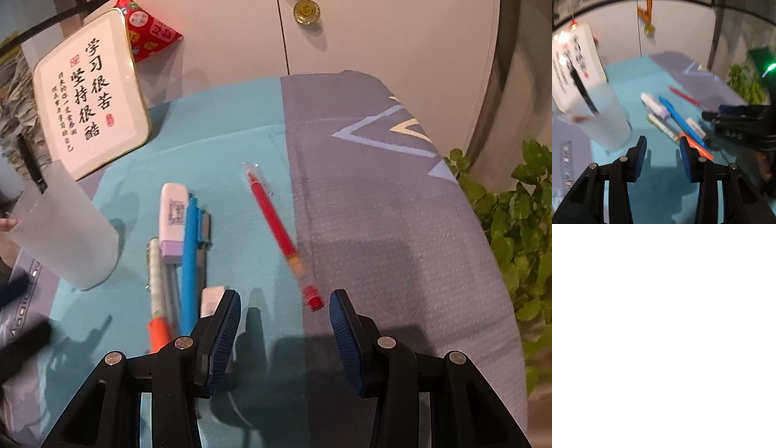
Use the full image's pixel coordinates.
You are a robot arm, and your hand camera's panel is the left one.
From the look of it, the orange-capped pen at pixel (158, 306) is 5.7 in from the camera.
Seen from the camera, the blue pen at pixel (190, 263) lies at a depth of 6.0 in.
From the camera's viewpoint, the farther of the spot at (206, 168) and the white-and-lilac marker at pixel (172, 218) is the spot at (206, 168).
The camera depth at the red pen at pixel (280, 234) is 6.8 in.
